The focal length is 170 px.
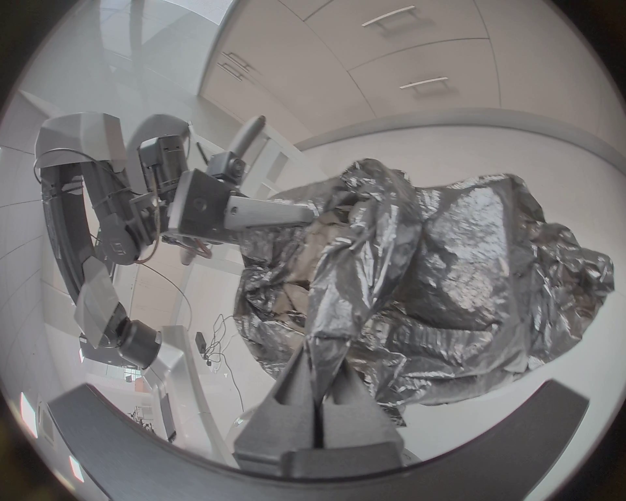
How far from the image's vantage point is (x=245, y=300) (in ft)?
0.48

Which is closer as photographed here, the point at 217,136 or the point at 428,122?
the point at 428,122

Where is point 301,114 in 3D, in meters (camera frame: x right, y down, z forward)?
(-0.058, -0.656, 0.682)

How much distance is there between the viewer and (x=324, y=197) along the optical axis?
0.12 metres

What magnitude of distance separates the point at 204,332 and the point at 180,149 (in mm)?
1520

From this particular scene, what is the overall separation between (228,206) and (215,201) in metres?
0.01

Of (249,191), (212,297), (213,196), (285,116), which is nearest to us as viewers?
(213,196)

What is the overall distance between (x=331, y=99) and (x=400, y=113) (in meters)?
0.28

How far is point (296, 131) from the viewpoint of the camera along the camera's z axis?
82.4 centimetres

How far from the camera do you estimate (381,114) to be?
518mm

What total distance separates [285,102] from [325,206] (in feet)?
2.77

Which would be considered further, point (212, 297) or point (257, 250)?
point (212, 297)

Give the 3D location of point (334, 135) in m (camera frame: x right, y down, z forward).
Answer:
(0.119, -0.627, 0.820)

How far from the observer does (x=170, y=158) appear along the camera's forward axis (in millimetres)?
129

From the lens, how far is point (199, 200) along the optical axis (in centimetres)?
10.7

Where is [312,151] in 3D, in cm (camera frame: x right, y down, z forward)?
(-0.1, -63.6, 100.1)

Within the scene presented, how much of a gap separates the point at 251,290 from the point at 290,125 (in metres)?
0.96

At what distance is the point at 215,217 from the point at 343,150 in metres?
0.87

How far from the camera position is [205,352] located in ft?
3.41

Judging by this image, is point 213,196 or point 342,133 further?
point 342,133

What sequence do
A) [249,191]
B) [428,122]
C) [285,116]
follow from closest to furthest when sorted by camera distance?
[249,191] → [428,122] → [285,116]

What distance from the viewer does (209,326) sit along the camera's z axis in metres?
1.15

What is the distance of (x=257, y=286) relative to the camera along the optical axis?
5.70 inches
